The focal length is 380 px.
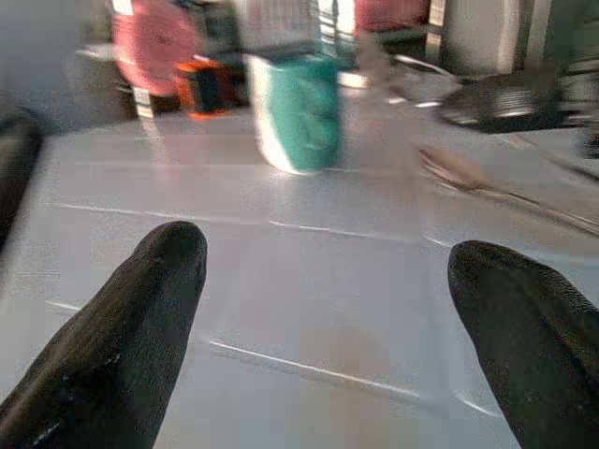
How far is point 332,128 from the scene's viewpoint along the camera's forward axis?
0.32 meters

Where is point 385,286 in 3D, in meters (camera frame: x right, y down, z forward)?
(0.041, 0.032, 0.186)

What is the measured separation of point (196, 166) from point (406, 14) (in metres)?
0.72

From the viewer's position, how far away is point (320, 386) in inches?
5.48

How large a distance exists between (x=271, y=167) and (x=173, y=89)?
37.6cm

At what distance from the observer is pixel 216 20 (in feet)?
2.28

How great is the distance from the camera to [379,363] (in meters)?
0.14

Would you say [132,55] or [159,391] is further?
[132,55]

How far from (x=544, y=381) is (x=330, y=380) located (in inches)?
3.46

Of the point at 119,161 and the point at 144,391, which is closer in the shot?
the point at 144,391

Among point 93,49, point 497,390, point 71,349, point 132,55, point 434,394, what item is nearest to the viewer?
point 71,349

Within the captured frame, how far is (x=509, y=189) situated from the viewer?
0.871 ft

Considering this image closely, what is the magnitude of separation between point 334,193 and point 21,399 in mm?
251

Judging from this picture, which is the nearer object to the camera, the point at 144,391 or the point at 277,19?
the point at 144,391

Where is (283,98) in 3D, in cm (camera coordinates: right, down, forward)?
(-1.5, -9.7, 30.1)

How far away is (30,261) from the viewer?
252 millimetres

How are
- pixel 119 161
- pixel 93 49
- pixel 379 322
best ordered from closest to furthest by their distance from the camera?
1. pixel 379 322
2. pixel 119 161
3. pixel 93 49

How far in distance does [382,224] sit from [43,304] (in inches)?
7.82

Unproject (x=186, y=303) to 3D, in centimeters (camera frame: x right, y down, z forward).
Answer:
(-2.6, 1.9, 8.7)

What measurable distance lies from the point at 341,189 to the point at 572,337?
238mm

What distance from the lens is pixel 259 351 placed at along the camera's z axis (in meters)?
0.16

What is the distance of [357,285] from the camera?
189mm

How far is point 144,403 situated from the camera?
6.7cm
